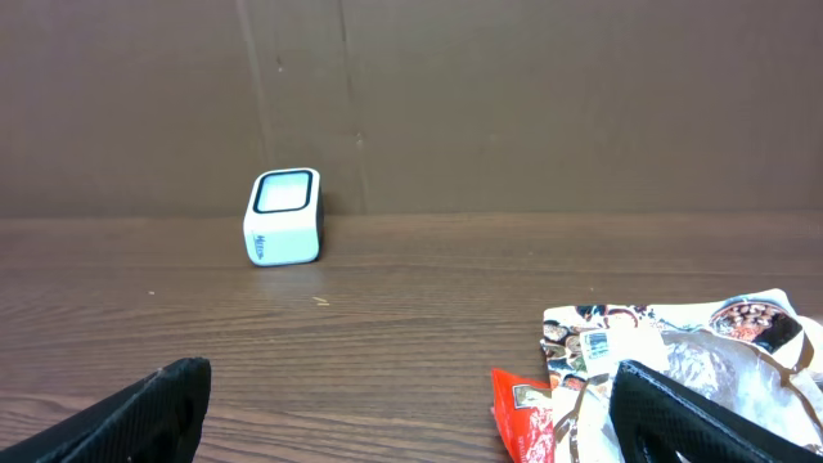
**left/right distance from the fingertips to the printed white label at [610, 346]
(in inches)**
Right by 5.2 inches

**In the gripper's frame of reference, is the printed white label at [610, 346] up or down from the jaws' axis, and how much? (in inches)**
Down by 4.5 inches

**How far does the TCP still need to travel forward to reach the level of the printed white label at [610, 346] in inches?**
Approximately 5.8 inches

